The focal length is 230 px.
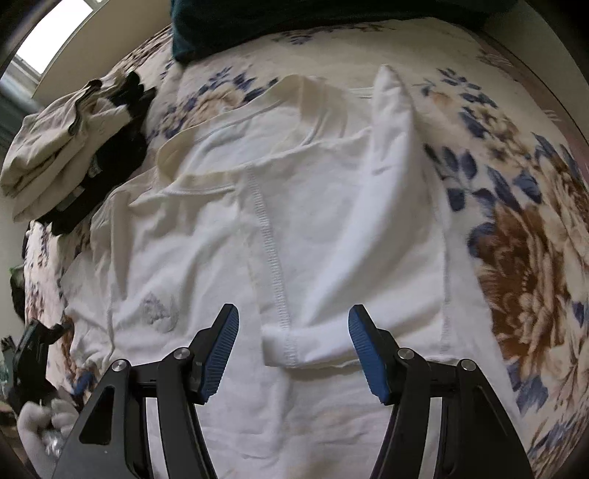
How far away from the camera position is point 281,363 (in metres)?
0.138

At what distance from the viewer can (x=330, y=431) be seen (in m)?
0.122

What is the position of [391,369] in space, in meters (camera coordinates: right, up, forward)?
(0.035, -0.043, 0.067)

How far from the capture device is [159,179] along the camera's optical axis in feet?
0.718

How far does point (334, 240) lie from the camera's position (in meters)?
0.158

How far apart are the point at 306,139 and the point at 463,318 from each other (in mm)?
192

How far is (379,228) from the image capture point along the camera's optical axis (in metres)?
0.136

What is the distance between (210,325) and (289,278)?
0.077m

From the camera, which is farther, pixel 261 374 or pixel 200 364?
pixel 261 374

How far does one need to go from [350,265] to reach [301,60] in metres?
0.273

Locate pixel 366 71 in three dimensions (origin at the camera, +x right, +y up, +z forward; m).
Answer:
(0.086, 0.212, 0.197)

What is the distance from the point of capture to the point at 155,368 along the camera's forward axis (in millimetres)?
67

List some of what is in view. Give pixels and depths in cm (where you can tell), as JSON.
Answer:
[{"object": "floral blanket", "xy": [522, 257]}, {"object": "folded-in sleeve cuff", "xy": [294, 349], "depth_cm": 13.8}]

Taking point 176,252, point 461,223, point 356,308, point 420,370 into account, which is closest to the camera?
point 420,370

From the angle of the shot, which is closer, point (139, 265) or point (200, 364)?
point (200, 364)

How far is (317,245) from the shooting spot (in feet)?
0.526

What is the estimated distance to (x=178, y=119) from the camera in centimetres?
25.3

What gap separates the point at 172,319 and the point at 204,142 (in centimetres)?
19.0
